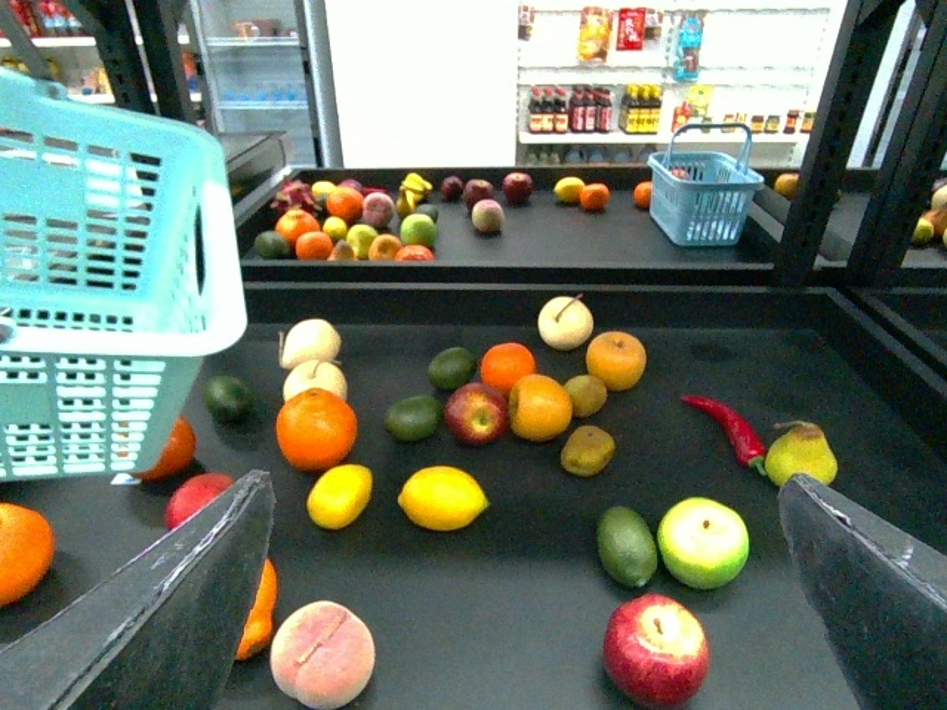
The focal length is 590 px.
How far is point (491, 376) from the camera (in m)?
0.824
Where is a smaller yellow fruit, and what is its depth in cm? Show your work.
Location: (341, 497)
Opposite edges: (314, 522), (367, 469)
Apparent size = sqrt((367 - 314)^2 + (522 - 469)^2) = 75 px
Physical size: about 8.0 cm
Distance from the camera = focal length * physical size / apparent size = 590 * 8.0 / 75 = 62.9 cm
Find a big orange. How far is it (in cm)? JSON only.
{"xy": [317, 429], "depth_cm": 68.6}
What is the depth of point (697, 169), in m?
1.552
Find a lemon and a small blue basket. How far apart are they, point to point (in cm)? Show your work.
Lemon: at (443, 500), depth: about 62.1 cm
Small blue basket: at (706, 197), depth: about 131.1 cm
Difference in the image plane: about 75.4 cm
Depth difference = 131.1 - 62.1 = 69.0 cm
Distance = sqrt(difference in the image plane^2 + depth difference^2) = sqrt(75.4^2 + 69.0^2) = 102.2 cm
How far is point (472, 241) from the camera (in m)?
1.390
